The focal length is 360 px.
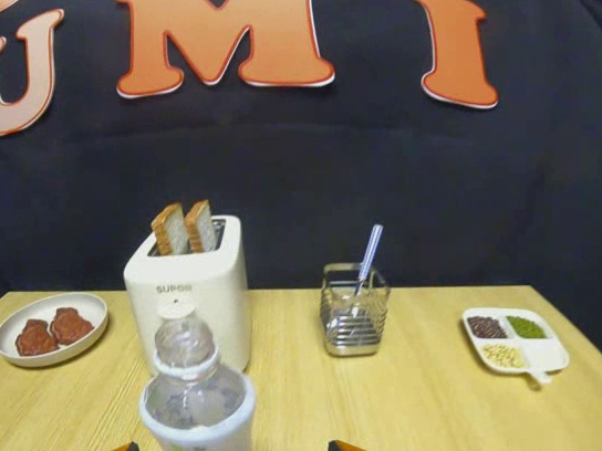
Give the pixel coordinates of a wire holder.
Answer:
(354,313)

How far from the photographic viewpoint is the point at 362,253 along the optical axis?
2.042ft

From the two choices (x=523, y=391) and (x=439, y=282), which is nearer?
(x=523, y=391)

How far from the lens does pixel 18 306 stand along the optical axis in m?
0.550

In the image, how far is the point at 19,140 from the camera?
22.39 inches

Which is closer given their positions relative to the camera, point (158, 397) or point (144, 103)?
point (158, 397)

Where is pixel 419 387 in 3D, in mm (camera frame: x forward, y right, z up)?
(363, 145, -201)

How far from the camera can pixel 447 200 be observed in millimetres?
594

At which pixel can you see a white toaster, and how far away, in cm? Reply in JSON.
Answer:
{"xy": [195, 286], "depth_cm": 32.1}

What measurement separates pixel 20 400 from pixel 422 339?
0.545m

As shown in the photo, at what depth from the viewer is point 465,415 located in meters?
0.309

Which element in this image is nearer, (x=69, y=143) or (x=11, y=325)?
(x=11, y=325)

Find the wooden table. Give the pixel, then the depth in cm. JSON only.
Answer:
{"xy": [458, 432], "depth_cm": 28.1}

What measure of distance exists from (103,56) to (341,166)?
0.473m

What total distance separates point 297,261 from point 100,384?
1.279 ft

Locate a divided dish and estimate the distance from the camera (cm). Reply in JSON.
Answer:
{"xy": [514, 338], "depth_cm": 42.4}

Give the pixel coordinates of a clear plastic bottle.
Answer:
(200, 421)

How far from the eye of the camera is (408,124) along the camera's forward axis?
0.557 metres

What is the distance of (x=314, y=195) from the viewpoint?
0.593 metres

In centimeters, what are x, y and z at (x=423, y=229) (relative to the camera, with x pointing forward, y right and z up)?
(60.9, 21.2, 0.1)

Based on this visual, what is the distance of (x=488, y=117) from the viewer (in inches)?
21.76

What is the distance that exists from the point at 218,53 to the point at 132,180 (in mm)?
296
